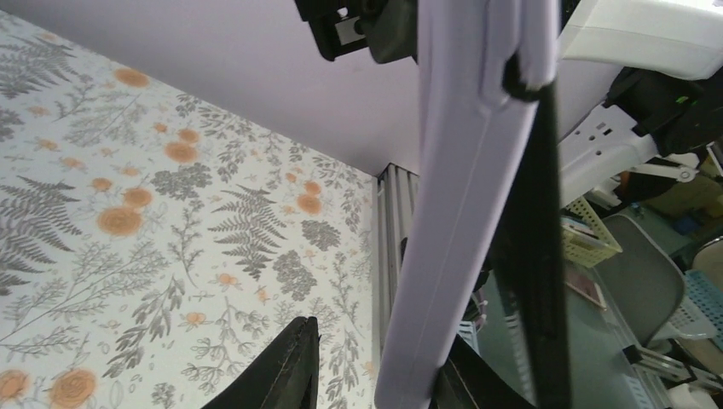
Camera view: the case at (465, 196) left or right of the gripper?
Right, no doubt.
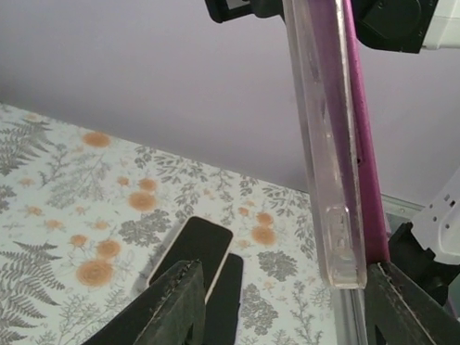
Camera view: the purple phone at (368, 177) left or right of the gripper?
Right, no doubt.
